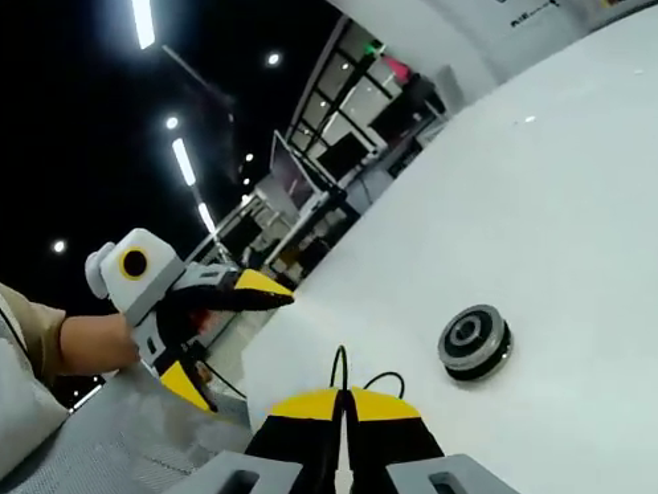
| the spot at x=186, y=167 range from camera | 8.7 feet |
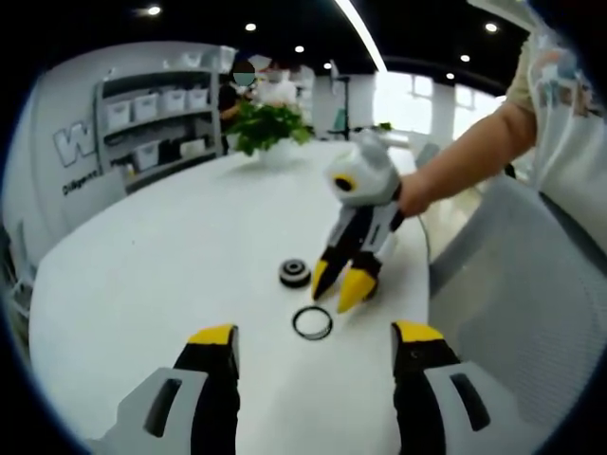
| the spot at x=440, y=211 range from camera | 7.2 feet |
